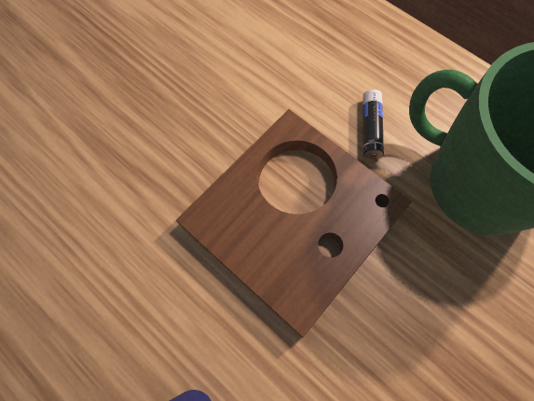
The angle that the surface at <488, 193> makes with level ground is 86 degrees.
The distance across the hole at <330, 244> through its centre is 1.6 cm.
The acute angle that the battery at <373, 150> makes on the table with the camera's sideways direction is 85 degrees.
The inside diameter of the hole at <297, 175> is 5.4 cm.
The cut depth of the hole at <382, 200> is 1.3 cm.
